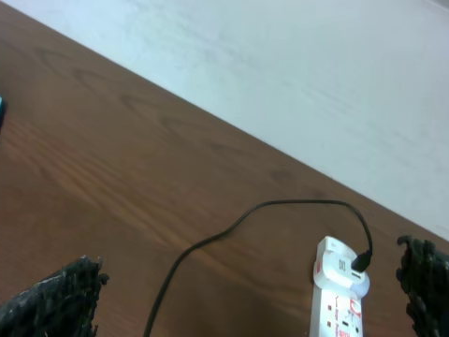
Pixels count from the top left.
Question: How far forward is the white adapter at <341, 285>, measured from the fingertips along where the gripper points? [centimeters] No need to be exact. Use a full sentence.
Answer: The white adapter at <341, 285> lies ahead of the gripper tips, along the gripper axis, by 22 cm.

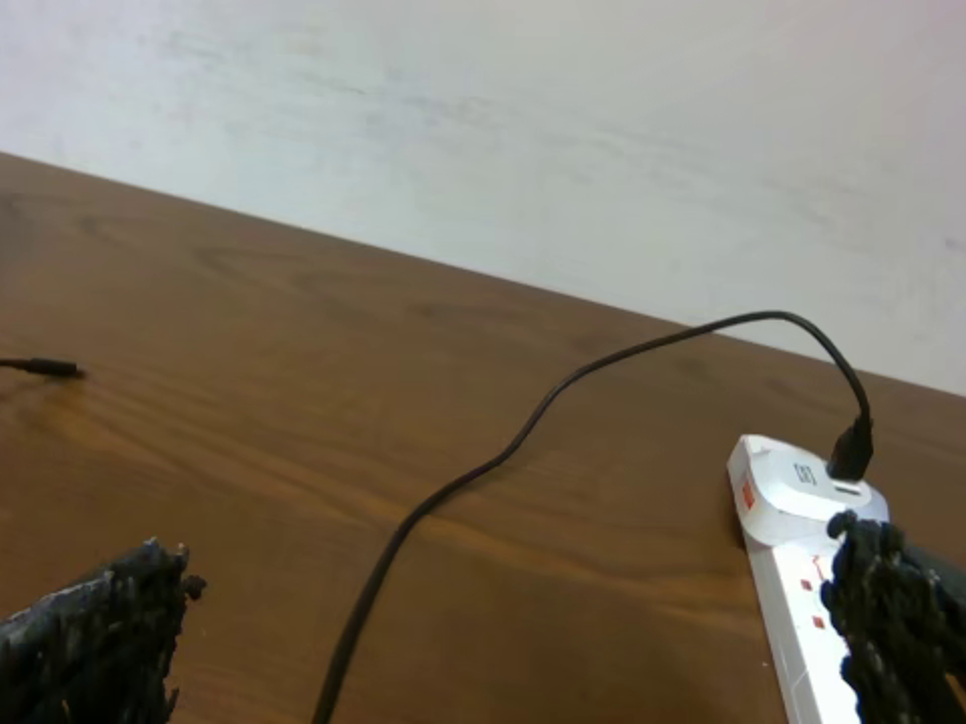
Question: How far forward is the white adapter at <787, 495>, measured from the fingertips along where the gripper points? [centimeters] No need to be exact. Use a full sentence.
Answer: The white adapter at <787, 495> lies ahead of the gripper tips, along the gripper axis, by 20 cm.

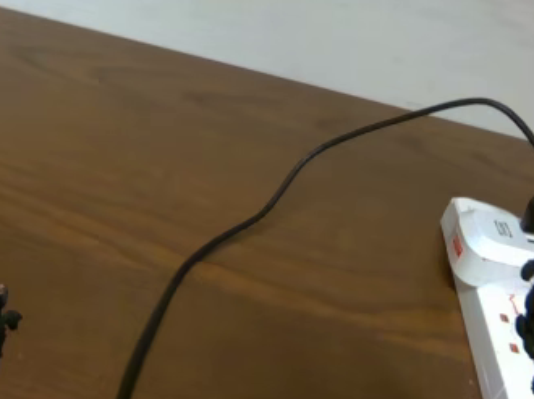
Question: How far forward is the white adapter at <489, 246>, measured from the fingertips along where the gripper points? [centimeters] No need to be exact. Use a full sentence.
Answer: The white adapter at <489, 246> lies ahead of the gripper tips, along the gripper axis, by 20 cm.

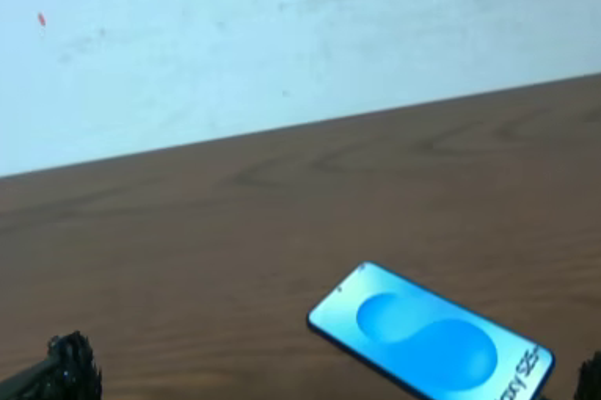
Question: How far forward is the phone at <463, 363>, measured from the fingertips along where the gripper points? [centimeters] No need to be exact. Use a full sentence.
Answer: The phone at <463, 363> lies ahead of the gripper tips, along the gripper axis, by 17 cm.

